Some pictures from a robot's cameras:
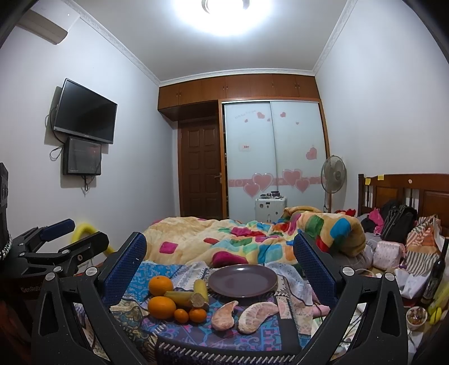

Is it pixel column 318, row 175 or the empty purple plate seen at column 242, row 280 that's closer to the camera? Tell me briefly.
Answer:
The empty purple plate seen at column 242, row 280.
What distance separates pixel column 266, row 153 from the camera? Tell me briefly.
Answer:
Somewhere near 229 cm.
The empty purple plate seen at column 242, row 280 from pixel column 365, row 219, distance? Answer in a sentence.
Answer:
They're about 126 cm apart.
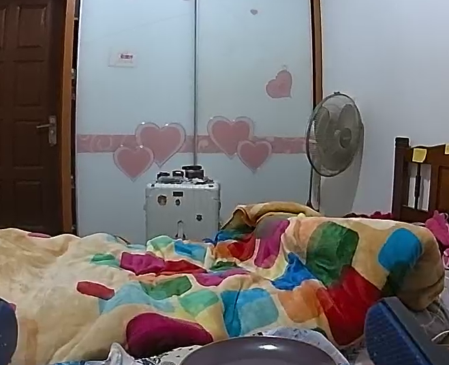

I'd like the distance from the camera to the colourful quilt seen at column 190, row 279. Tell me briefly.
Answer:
Looks like 96 cm.
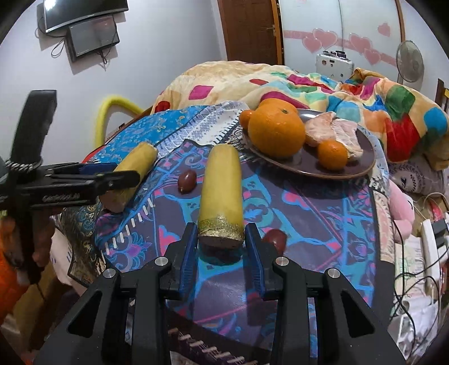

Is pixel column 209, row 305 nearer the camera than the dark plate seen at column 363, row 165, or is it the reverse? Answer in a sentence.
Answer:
Pixel column 209, row 305 is nearer the lens.
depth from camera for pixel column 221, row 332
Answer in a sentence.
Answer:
It's about 8 cm away.
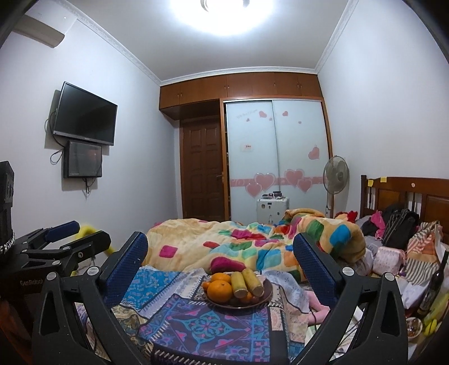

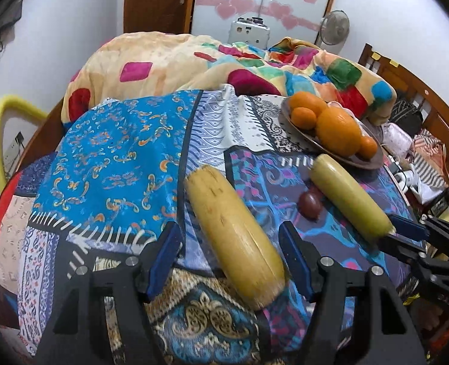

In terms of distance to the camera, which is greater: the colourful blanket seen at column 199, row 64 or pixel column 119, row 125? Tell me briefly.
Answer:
The colourful blanket seen at column 199, row 64, by depth.
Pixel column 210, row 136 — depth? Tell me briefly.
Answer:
21 cm.
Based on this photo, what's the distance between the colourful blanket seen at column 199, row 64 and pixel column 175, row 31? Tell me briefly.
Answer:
Looks like 218 cm.
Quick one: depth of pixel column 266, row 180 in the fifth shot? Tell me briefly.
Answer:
18 cm, roughly.
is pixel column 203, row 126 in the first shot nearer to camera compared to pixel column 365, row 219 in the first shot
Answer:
Nope.
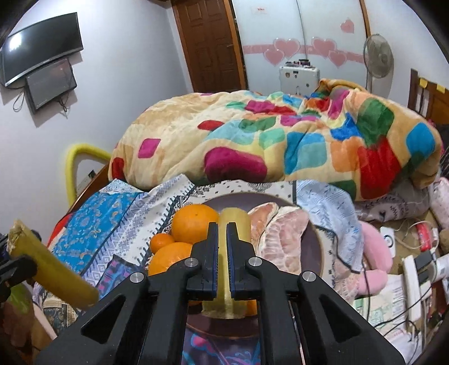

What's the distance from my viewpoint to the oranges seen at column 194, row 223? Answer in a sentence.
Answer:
It's 19 cm away.
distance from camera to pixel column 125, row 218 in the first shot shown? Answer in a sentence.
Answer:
It's 173 cm away.
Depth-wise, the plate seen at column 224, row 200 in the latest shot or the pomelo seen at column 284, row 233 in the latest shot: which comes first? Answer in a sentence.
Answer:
I'd say the pomelo.
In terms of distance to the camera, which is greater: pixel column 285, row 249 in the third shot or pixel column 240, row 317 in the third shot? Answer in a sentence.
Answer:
I'd go with pixel column 285, row 249 in the third shot.
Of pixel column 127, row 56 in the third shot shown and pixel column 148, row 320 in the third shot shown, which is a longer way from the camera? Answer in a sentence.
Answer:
It's pixel column 127, row 56 in the third shot shown.
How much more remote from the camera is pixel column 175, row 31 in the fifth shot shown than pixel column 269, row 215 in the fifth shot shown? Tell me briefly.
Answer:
161 cm farther.
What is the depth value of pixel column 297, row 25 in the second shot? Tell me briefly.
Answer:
About 252 cm from the camera.
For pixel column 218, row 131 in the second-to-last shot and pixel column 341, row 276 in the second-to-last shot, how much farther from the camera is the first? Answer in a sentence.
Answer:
Pixel column 218, row 131 in the second-to-last shot is 16 cm farther back.
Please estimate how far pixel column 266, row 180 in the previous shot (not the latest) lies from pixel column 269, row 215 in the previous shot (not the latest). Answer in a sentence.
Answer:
My estimate is 4 cm.
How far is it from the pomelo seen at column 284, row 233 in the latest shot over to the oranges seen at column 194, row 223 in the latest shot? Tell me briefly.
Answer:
Roughly 10 cm.
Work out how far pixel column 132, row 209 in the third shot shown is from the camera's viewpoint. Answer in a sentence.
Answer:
The depth is 17 cm.
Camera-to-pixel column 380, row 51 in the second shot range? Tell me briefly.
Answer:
201 cm.
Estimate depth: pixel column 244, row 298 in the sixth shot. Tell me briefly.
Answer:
Close to 7 cm.
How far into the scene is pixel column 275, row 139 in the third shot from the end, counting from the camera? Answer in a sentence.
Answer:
I'd say 223 cm.
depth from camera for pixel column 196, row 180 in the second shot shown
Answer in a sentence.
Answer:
I'd estimate 209 cm.
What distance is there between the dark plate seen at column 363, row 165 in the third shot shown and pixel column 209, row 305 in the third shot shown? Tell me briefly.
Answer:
Estimated: 21 cm.
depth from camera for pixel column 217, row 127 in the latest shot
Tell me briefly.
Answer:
57 cm from the camera.
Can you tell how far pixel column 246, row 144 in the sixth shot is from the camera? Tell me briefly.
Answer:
Approximately 45 cm.
